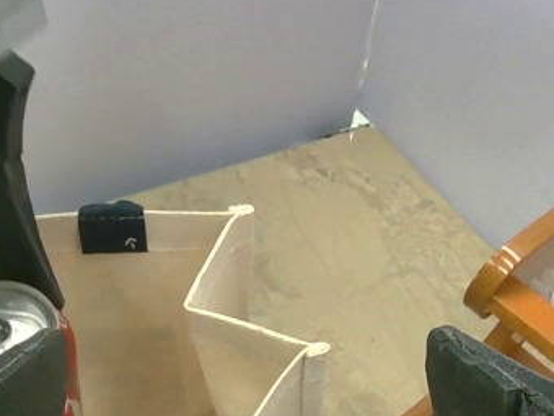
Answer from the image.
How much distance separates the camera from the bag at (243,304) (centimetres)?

The depth of the bag at (243,304) is 40.8 cm.

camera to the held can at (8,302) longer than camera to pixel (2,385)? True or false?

true

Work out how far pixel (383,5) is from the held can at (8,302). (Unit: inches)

Pixel (383,5) and the held can at (8,302) are 24.5 in apart.

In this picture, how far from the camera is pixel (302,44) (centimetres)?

The estimated depth of pixel (302,44) from the camera is 77.3 cm.

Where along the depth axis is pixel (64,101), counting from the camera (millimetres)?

The camera sees pixel (64,101) at a depth of 663 mm.

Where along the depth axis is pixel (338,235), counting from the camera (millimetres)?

The camera is separated from pixel (338,235) by 710 mm.

